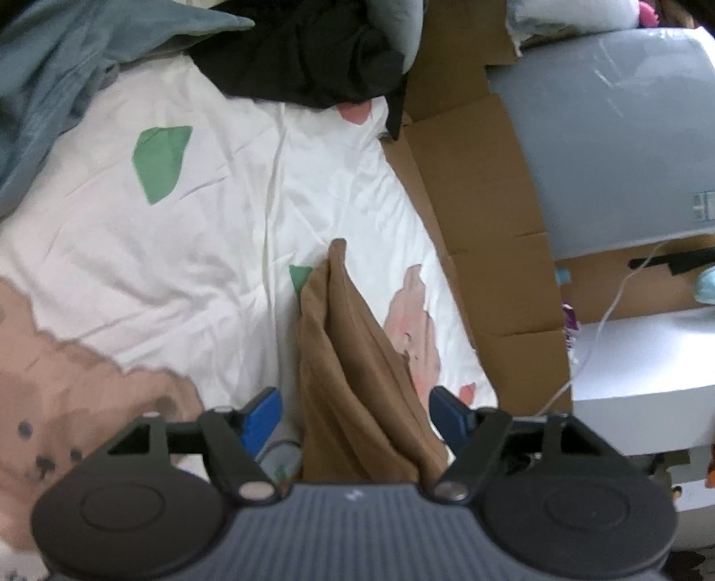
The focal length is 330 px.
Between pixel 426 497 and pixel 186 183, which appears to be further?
pixel 186 183

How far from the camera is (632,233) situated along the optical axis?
592 millimetres

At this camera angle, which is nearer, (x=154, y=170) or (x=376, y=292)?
(x=154, y=170)

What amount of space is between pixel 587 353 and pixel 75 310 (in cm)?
113.3

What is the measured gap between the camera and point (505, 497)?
5.3cm

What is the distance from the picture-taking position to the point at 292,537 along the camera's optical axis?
1.81 inches

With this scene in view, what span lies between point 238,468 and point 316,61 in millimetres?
446

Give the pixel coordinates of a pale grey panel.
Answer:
[616, 133]

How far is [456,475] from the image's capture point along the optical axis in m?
0.07

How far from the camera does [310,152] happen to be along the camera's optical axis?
0.36 meters

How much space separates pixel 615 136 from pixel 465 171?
0.40 m

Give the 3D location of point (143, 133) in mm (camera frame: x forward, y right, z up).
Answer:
(208, -180, 152)

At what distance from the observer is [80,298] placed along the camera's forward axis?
0.553 feet

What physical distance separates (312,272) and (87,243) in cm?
21.4

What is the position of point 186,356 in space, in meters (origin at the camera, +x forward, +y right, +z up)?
(0.233, -0.132, -0.034)

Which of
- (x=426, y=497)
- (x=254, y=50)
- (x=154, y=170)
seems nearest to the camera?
(x=426, y=497)

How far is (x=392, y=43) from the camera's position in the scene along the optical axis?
1.195 ft

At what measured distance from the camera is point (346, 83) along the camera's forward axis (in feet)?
1.20
